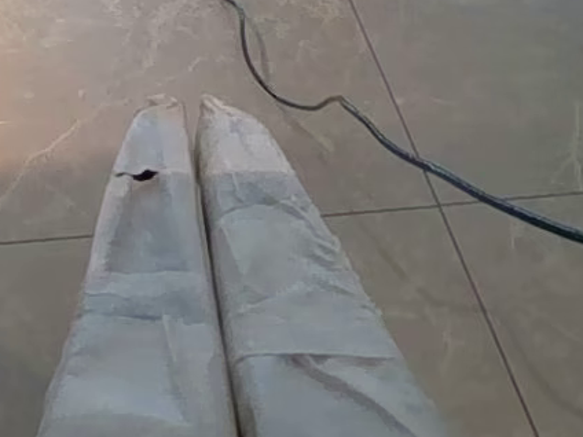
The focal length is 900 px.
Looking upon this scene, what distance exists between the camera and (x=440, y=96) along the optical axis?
46.72 inches

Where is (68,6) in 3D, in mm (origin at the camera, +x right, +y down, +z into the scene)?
(-322, -305, 1242)

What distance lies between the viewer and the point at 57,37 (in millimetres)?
1193

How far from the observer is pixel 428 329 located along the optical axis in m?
0.951

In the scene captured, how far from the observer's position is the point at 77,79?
1142 millimetres

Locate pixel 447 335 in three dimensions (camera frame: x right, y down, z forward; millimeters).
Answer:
(147, 116, 949)

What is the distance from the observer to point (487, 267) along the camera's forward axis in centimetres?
101.5

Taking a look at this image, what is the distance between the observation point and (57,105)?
3.630 ft

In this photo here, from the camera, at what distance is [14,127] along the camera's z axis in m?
1.072

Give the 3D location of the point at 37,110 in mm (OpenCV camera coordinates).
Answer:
(-323, -136, 1095)

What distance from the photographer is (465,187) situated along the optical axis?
1.088 metres

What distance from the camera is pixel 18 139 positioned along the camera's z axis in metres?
1.059
